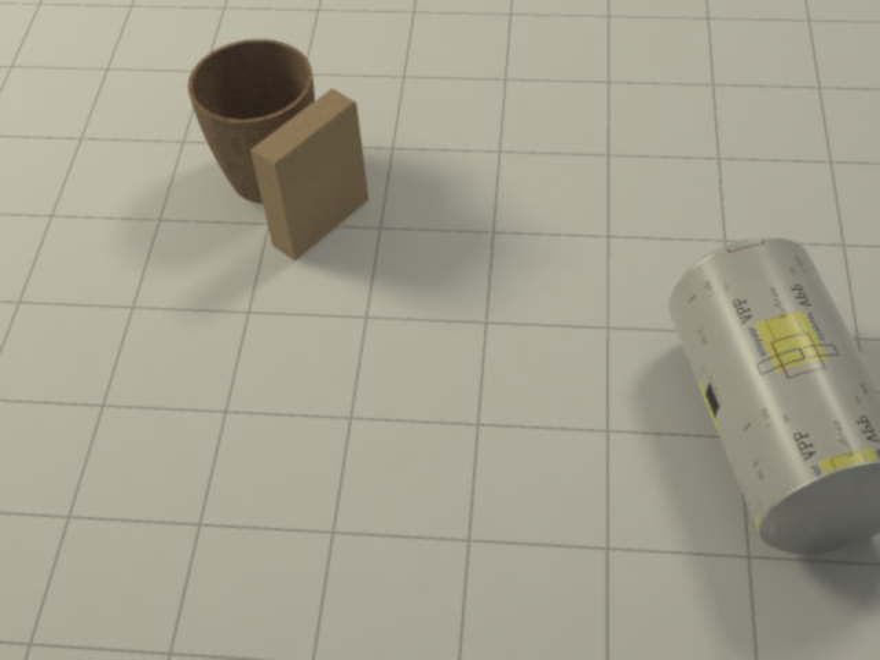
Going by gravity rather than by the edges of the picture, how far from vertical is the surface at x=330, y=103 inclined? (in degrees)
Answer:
90
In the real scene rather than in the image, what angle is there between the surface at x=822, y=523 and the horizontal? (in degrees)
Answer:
90
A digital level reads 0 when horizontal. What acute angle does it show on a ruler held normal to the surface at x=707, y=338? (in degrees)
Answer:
27
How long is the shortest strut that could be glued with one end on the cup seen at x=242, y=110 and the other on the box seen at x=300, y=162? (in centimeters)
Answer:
0.7
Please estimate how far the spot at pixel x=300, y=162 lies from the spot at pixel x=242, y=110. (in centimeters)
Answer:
8.8
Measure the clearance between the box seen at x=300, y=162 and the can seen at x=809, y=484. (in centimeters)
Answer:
17.1
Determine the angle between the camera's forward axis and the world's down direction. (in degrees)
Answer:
37
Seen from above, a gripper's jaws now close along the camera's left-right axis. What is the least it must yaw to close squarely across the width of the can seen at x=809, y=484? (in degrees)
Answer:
8
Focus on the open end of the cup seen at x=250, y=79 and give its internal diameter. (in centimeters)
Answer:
5.7
